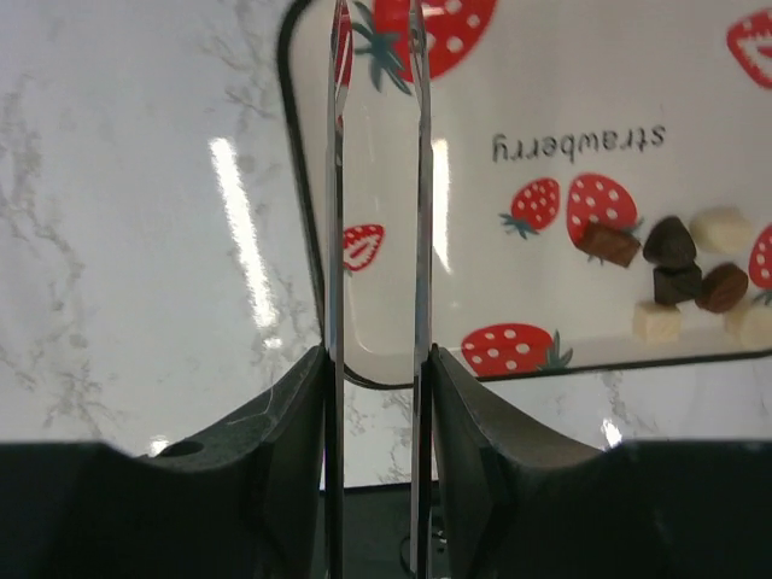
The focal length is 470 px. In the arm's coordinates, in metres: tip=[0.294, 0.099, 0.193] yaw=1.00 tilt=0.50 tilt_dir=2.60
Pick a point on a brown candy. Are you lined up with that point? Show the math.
Brown candy: at (725, 286)
Where the gripper would land: (384, 226)
Error right in the picture: about 0.232 m
Error up in the picture: about -0.039 m
Picture right, in the arm's axes = (cos(yaw), sin(yaw)) = (cos(1.00), sin(1.00)) = (0.540, 0.841)
Picture up, in the arm's axes = (-sin(yaw), cos(yaw)) = (-0.841, 0.540)
Move = error right * picture right + error up * picture up = 0.232 * (0.540, 0.841) + (-0.039) * (-0.841, 0.540) = (0.158, 0.174) m
Goal = tip + move = (0.294, 0.099) + (0.158, 0.174) = (0.452, 0.273) m
Distance to move = sqrt(0.158^2 + 0.174^2) = 0.235 m
Lined up (within 0.02 m)? 0.235 >= 0.02, so no
